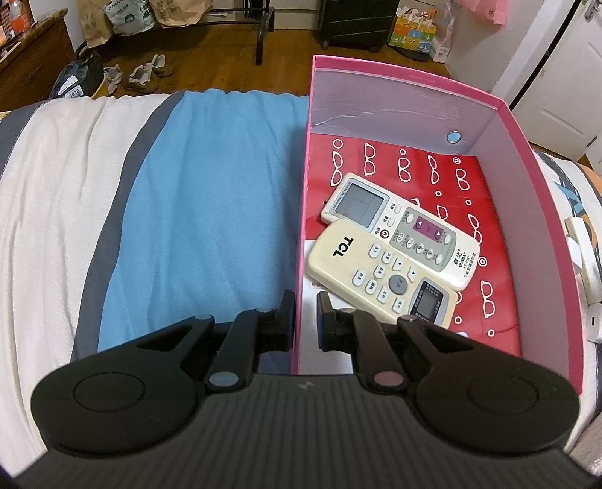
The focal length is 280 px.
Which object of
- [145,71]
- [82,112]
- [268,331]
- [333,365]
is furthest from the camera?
[145,71]

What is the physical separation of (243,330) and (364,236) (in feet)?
0.479

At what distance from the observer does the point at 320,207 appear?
24.4 centimetres

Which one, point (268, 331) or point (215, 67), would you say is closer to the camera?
point (268, 331)

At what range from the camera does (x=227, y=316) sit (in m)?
0.212

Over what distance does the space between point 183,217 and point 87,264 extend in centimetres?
11.2

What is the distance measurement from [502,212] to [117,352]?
12.20 inches

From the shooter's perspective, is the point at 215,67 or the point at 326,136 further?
the point at 215,67

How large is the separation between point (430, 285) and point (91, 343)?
0.293 metres

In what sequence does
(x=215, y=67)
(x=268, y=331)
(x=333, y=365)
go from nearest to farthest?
(x=268, y=331) → (x=333, y=365) → (x=215, y=67)

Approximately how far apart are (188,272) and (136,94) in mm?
1073

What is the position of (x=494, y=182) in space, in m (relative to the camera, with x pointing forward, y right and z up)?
(0.244, 0.202, 0.053)

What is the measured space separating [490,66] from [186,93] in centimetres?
132.5

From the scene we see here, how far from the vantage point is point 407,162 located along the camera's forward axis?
270 mm

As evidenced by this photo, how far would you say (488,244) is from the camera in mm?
227

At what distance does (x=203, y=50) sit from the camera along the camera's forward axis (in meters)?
1.075

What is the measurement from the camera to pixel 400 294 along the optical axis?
192 mm

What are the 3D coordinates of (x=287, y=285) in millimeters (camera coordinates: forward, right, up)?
(226, -13, -43)

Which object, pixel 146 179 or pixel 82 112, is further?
pixel 82 112

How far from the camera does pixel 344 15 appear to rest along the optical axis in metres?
0.997

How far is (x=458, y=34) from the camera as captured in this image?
1.076 meters

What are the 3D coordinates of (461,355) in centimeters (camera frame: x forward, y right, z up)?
(6.2, 4.3, -3.3)

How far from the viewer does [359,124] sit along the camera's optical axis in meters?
0.270
